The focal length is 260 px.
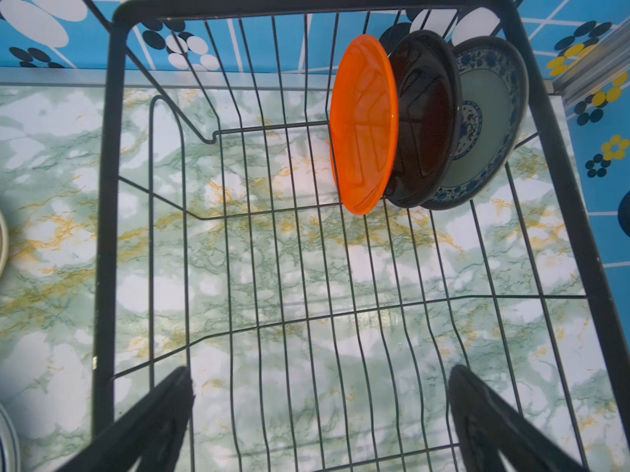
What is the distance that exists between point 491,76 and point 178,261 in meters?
0.35

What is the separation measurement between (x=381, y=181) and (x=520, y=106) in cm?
11.7

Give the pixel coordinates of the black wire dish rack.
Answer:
[108,204]

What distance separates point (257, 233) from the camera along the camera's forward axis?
31.4cm

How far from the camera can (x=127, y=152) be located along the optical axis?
31.8 centimetres

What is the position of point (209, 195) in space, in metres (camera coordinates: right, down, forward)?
(-0.128, -0.047, 0.318)

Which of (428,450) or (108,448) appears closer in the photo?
(108,448)

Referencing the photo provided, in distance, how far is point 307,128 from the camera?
0.34m

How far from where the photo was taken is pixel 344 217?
0.33m

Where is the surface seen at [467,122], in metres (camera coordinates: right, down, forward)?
(0.147, -0.102, 0.254)

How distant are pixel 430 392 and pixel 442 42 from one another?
0.32 m

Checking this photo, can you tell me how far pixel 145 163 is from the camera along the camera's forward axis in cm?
31.8

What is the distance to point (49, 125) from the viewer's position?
0.32 m

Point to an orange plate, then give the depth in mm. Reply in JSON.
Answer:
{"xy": [364, 122], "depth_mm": 262}

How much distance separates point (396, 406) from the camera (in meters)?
0.29

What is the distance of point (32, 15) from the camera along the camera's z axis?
11.65 inches

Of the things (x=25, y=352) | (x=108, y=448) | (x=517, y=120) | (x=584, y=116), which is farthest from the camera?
(x=584, y=116)

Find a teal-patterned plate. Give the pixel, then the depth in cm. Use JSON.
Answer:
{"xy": [489, 122], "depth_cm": 23.4}

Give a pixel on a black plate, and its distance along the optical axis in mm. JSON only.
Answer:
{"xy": [425, 118], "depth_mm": 244}

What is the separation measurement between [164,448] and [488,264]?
36.7 centimetres

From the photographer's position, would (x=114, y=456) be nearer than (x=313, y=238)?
Yes
